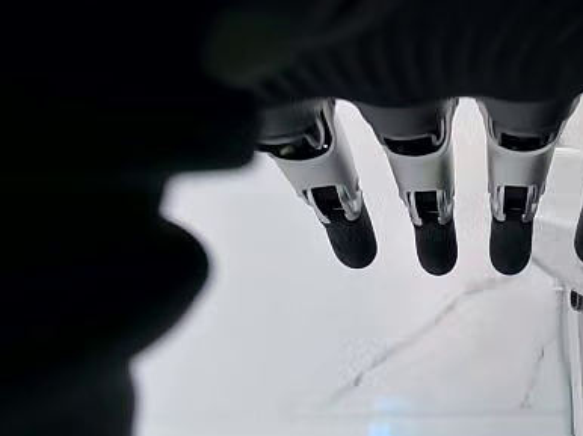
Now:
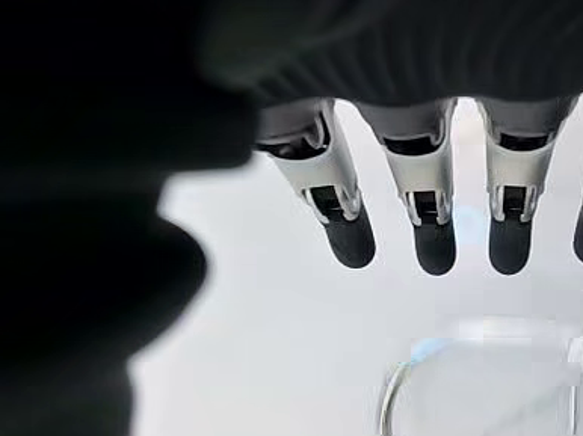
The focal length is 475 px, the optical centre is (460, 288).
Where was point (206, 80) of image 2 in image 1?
on the gripper
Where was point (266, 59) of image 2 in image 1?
on the gripper
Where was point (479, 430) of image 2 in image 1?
out of view
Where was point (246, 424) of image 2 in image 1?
out of view
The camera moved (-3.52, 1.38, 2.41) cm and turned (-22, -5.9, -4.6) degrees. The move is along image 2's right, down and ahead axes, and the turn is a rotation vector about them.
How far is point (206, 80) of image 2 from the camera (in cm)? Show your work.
In image 1: it moves with the camera, so can't triangulate
Depth by eye ≈ 5.3 cm
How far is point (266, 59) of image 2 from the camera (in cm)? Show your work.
In image 1: it moves with the camera, so can't triangulate
Depth by eye ≈ 5.6 cm
